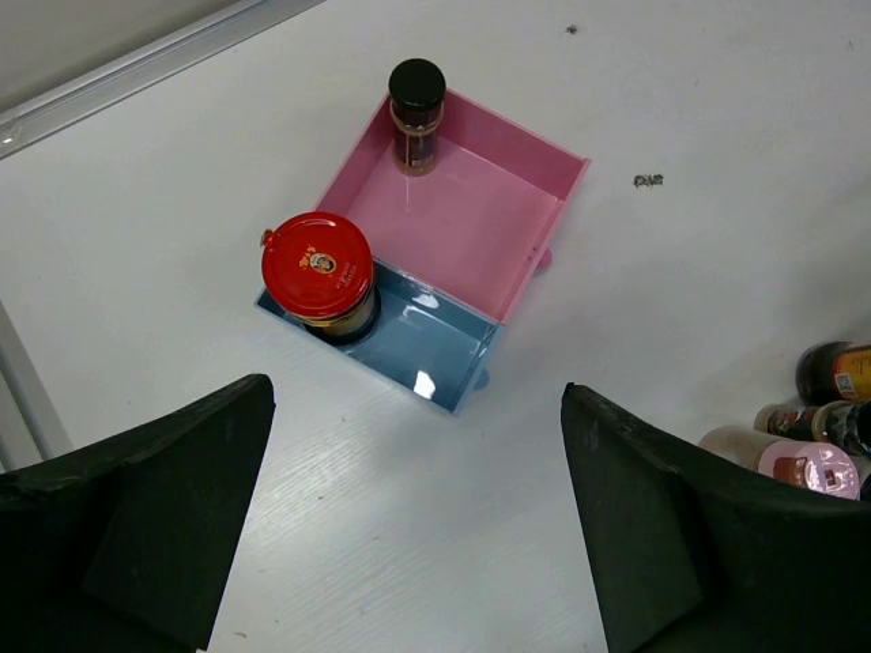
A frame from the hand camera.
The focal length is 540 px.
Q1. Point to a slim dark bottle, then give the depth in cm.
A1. (x=417, y=109), 37.6 cm

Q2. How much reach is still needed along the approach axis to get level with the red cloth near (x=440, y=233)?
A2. I can't tell, because I don't see any red cloth.

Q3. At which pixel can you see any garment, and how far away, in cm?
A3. I can't find the garment in this picture.

